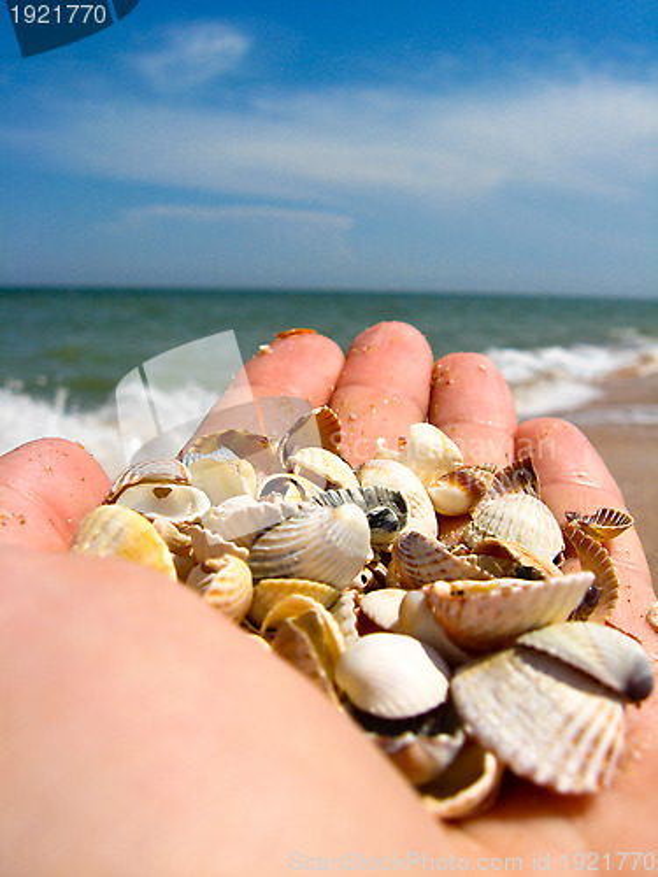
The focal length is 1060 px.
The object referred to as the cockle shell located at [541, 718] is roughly 25 millimetres long.
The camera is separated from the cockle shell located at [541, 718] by 143 millimetres.
